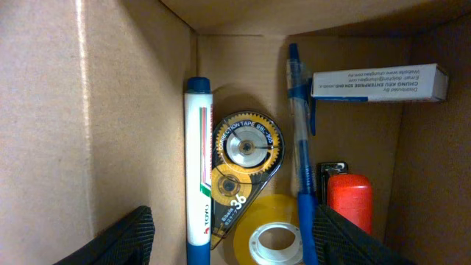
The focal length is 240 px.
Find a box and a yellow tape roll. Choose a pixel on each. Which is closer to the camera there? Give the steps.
Box: at (411, 83), depth ≈ 10.0 cm
Yellow tape roll: at (272, 210), depth ≈ 15.5 cm
Compare the depths: 10.0 < 15.5
Answer: box
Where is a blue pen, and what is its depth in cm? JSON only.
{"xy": [298, 96], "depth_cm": 14.2}
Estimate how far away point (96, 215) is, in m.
0.072
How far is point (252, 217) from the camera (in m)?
0.156
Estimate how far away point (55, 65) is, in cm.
6.5
